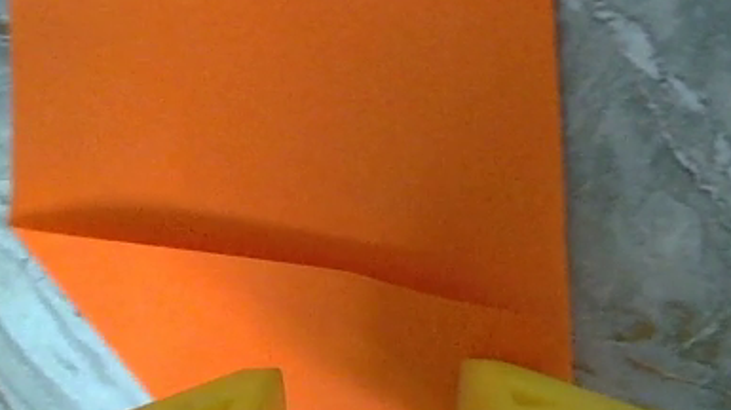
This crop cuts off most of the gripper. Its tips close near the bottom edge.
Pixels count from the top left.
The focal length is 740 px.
How far am I from the paper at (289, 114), measured at the fingertips? (in centimetres) Return JSON.
Answer: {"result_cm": 4.4}
